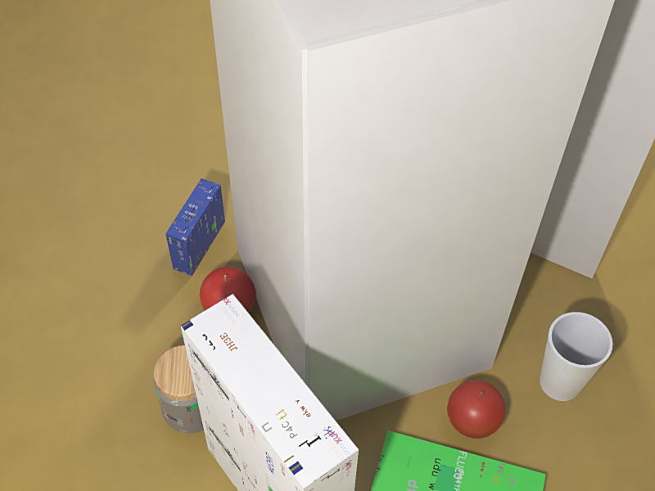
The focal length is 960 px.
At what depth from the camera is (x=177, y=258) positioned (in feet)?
3.765

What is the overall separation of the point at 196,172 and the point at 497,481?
1.802ft

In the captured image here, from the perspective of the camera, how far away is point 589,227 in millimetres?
1105

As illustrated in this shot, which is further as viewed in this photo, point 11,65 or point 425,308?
point 11,65

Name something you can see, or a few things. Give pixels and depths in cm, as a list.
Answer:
- box (262, 409): 77.8 cm

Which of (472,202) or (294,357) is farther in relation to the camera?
(294,357)

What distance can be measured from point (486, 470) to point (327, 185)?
17.76 inches

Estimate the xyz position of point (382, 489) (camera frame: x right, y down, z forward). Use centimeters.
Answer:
(5.8, 25.5, 100.5)

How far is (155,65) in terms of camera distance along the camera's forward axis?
1.369m

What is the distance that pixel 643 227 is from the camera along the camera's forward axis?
122.0cm

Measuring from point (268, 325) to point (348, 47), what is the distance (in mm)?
566

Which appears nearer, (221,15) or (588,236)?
(221,15)

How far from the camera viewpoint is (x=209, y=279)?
1103 millimetres

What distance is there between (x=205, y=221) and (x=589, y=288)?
469mm

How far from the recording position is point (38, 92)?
1.337 meters

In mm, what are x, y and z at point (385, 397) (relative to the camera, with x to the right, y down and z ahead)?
(64, 167, 1061)

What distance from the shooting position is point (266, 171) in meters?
0.835

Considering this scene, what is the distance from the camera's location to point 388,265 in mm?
834
